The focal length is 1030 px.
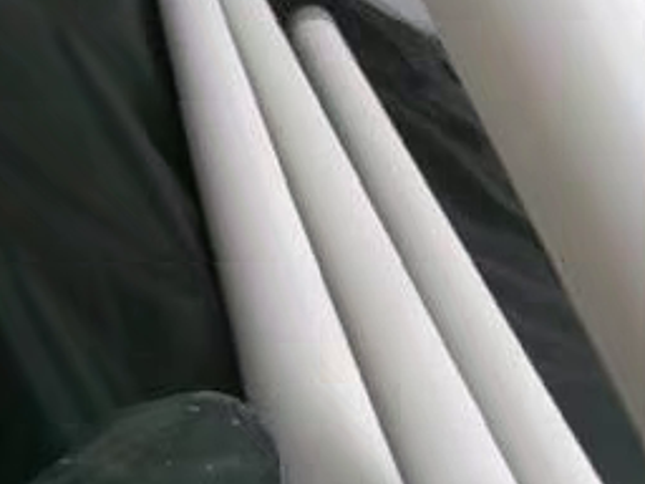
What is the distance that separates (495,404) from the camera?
0.34 meters

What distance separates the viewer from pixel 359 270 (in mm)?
366

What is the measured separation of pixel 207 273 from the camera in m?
0.36

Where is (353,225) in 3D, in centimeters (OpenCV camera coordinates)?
(1.3, -0.6, 38.7)

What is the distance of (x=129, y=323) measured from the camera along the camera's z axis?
31.9 cm

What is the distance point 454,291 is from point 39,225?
148 millimetres

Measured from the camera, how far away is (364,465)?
0.28 m

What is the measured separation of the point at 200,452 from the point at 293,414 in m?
0.22

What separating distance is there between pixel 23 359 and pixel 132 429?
8.25 inches

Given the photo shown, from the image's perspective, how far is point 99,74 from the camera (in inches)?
16.91

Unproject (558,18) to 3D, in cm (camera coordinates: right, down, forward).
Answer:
(3.9, -3.6, 17.0)

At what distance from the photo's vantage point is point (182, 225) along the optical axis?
14.97 inches

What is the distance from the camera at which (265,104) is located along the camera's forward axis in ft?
1.47

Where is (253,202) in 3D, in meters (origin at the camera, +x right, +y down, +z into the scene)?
(-0.022, -0.013, 0.377)

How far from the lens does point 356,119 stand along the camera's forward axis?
0.48m
